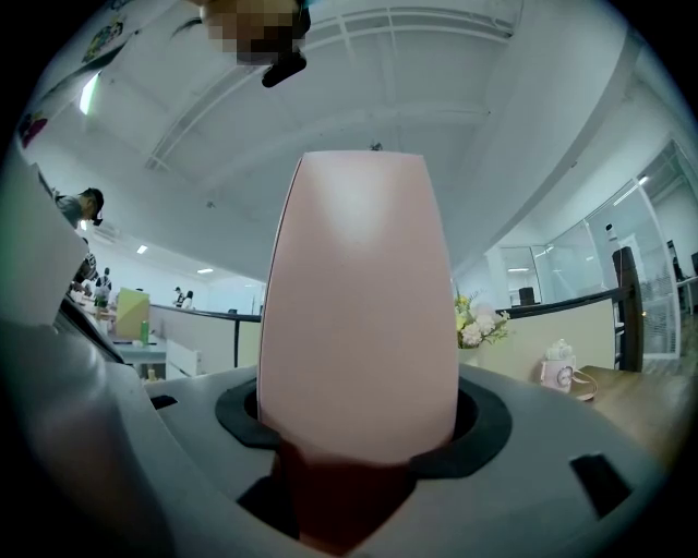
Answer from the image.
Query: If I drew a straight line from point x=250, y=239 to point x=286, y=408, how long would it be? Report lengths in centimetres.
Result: roughly 462.0 cm
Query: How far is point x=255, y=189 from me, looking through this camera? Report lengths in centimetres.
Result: roughly 274.2 cm
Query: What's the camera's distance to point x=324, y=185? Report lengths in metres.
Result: roughly 0.074 m
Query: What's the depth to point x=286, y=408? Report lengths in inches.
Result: roughly 1.7 in
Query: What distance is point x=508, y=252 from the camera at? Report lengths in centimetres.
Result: roughly 264.5 cm
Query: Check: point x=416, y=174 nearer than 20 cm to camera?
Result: yep
